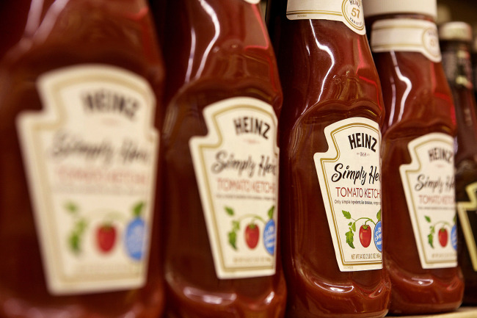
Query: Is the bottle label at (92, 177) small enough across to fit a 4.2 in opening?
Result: yes
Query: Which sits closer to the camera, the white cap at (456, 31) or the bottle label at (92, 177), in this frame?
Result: the bottle label
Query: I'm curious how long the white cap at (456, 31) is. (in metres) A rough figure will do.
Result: 0.03 m
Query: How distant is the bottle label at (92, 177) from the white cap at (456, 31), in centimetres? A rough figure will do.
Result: 41 cm
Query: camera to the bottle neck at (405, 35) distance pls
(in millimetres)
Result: 691 mm
